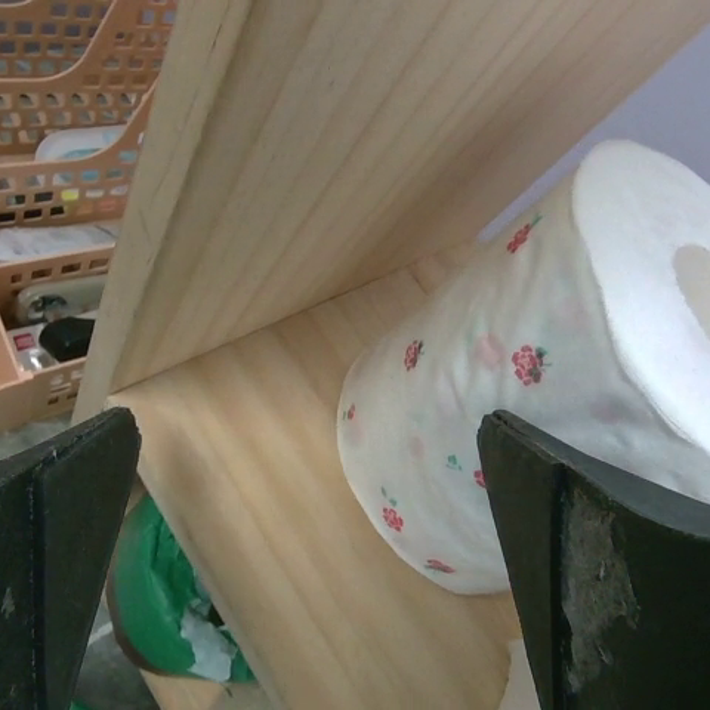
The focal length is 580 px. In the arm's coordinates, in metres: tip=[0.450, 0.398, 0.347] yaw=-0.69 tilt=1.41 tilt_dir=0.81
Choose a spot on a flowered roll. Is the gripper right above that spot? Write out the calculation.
Flowered roll: at (512, 385)
Where the gripper would land: (251, 473)
Error right in the image ~ 0.037 m
Error up in the image ~ 0.004 m
Image right, in the arm's axes = (cos(yaw), sin(yaw)) = (cos(-0.69), sin(-0.69)) = (0.771, -0.637)
Image up, in the arm's axes = (-sin(yaw), cos(yaw)) = (0.637, 0.771)
Move = error right * image right + error up * image up = 0.037 * (0.771, -0.637) + 0.004 * (0.637, 0.771) = (0.031, -0.020) m
Target = tip + move = (0.450, 0.398) + (0.031, -0.020) = (0.481, 0.378) m
Distance to move = sqrt(0.031**2 + (-0.020)**2) = 0.037 m
Lined up (within 0.02 m)? 0.037 >= 0.02, so no
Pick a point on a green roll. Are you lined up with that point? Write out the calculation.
Green roll: at (164, 579)
Where the gripper would land: (251, 473)
Error right in the image ~ -0.007 m
Error up in the image ~ -0.023 m
Image right, in the arm's axes = (cos(yaw), sin(yaw)) = (cos(-0.69), sin(-0.69)) = (0.771, -0.637)
Image up, in the arm's axes = (-sin(yaw), cos(yaw)) = (0.637, 0.771)
Move = error right * image right + error up * image up = -0.007 * (0.771, -0.637) + (-0.023) * (0.637, 0.771) = (-0.020, -0.013) m
Target = tip + move = (0.450, 0.398) + (-0.020, -0.013) = (0.430, 0.385) m
Distance to move = sqrt((-0.020)**2 + (-0.013)**2) = 0.024 m
Lined up (within 0.02 m)? 0.024 >= 0.02, so no
